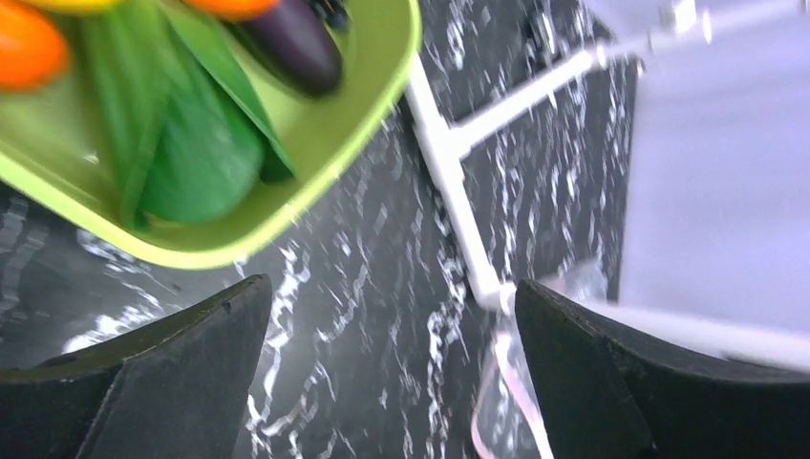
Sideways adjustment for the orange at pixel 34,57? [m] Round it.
0.18 m left
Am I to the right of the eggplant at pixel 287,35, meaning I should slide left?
yes
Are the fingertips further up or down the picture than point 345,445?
up
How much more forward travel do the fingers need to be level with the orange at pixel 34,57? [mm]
112 mm
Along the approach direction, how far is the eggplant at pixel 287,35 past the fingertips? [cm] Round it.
21 cm
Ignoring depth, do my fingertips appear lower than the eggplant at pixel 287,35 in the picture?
yes
